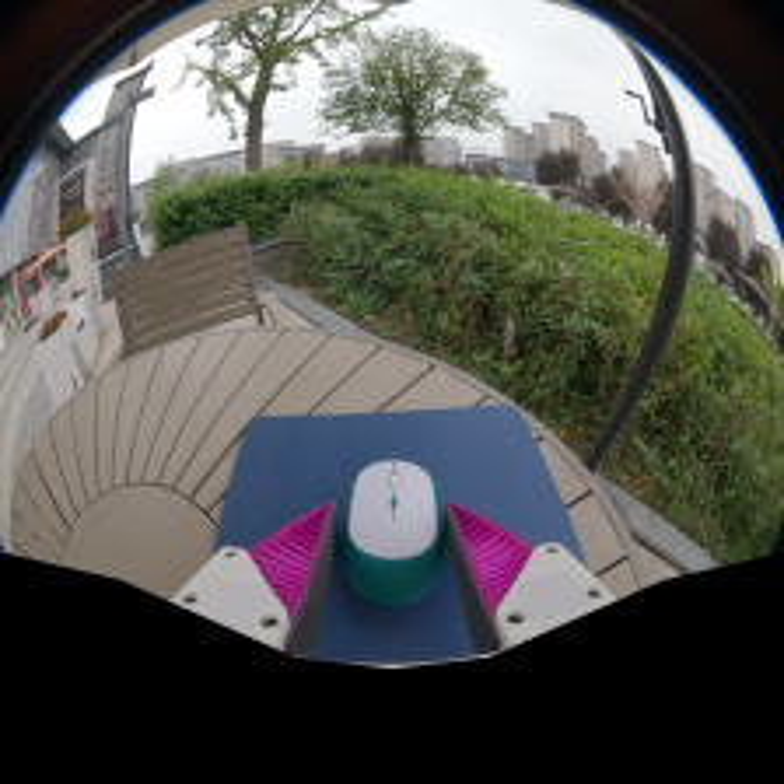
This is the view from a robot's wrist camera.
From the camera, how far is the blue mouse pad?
About 23.0 cm
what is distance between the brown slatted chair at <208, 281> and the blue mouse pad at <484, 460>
About 86.1 cm
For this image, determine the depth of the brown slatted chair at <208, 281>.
About 72.3 cm
